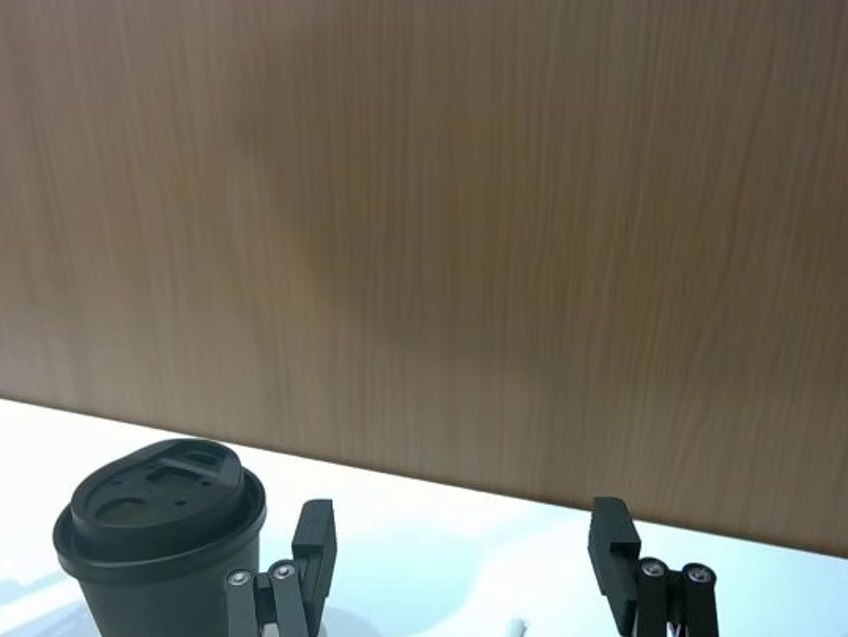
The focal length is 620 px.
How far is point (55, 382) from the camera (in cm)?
59.1
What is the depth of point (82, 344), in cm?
55.9
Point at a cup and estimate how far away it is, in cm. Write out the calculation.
Location: (148, 535)
Opposite edges: (95, 619), (257, 534)
Apparent size = √((257 − 95)² + (619 − 534)²) = 183 px
True size ≈ 7.5 cm
Depth = focal length × true size / apparent size = 620 × 7.5 / 183 = 25.4 cm
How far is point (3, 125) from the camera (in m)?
0.499
